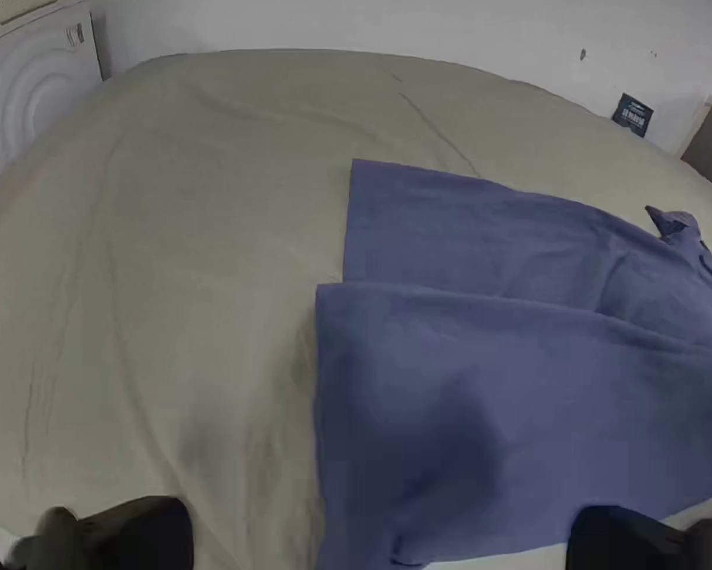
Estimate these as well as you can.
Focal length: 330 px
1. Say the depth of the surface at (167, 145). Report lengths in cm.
37 cm
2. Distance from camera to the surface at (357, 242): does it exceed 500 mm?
nope
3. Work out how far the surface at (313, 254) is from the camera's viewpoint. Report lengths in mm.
247 mm
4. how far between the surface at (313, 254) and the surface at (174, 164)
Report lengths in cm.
23 cm
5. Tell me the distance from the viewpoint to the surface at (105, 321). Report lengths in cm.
20 cm
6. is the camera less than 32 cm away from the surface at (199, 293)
yep
